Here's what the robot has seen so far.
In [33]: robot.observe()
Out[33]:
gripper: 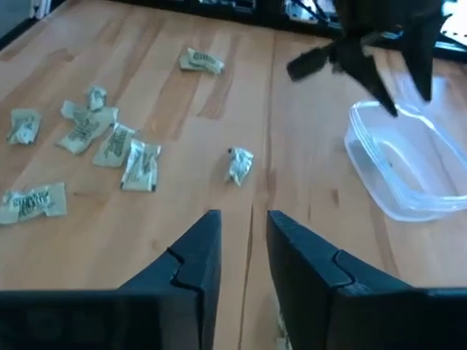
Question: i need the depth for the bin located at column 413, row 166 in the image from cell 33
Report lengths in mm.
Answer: 374 millimeters

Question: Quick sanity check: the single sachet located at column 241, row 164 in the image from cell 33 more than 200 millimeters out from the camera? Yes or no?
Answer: yes

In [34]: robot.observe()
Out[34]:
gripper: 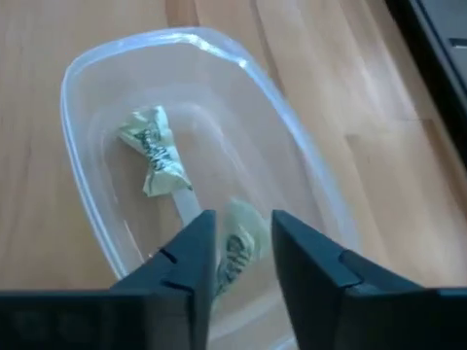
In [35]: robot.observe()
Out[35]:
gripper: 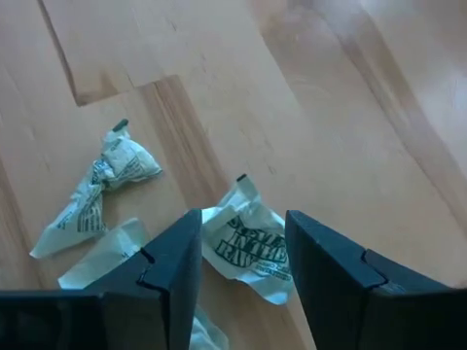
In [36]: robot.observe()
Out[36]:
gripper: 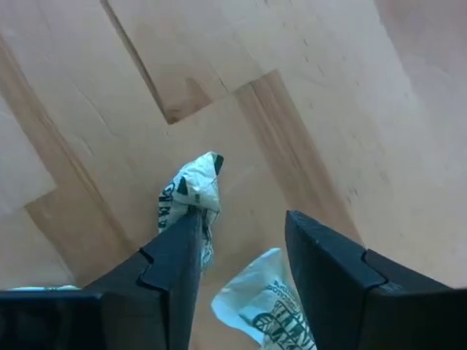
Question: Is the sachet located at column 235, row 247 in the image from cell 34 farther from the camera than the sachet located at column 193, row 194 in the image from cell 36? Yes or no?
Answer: yes

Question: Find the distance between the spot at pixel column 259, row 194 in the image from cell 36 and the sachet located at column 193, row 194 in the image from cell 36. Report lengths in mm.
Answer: 25 millimeters

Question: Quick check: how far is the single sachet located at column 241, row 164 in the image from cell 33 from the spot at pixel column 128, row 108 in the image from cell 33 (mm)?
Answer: 156 millimeters

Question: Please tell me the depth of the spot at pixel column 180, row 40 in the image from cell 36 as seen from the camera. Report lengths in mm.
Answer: 107 millimeters

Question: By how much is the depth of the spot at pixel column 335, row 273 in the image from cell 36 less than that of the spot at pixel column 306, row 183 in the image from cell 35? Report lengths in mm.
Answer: 57 millimeters

